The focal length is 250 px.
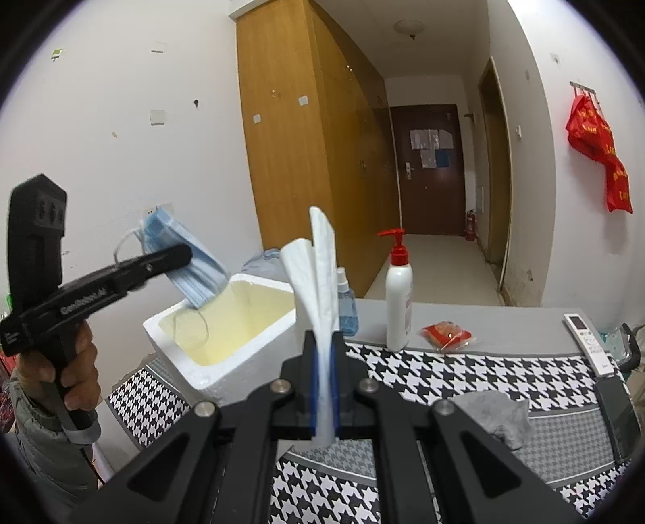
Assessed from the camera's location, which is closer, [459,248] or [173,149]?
[173,149]

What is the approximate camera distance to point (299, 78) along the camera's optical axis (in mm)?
1156

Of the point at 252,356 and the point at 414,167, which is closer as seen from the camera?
the point at 252,356

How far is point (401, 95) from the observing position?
9.475 feet

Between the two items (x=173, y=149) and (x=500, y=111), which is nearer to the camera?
(x=173, y=149)

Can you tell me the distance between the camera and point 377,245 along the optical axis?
243.8 centimetres

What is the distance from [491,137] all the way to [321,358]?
111.35 inches

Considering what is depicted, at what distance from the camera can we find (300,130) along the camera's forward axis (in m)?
1.307

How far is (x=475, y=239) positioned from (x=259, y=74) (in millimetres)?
3366

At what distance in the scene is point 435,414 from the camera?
0.061 meters

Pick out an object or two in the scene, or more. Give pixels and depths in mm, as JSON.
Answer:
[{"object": "folded white tissue", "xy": [318, 273], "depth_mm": 129}, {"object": "small spray bottle", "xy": [346, 306], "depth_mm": 440}, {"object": "crumpled grey cloth", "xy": [495, 415], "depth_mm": 215}, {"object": "pump bottle", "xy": [399, 298], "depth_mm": 353}, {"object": "blue face mask", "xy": [204, 276], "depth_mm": 188}, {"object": "houndstooth cloth", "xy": [463, 382], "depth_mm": 296}]

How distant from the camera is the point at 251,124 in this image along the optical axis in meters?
1.414

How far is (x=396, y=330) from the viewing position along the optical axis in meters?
0.374

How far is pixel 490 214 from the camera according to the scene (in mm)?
2183

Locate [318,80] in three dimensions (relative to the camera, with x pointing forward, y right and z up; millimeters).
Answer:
(1159, -29, 1172)

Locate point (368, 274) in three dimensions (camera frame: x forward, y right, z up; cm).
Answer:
(219.7, 40.5, 0.1)

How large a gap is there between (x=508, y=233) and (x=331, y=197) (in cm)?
150.1

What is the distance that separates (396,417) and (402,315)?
31.8 cm
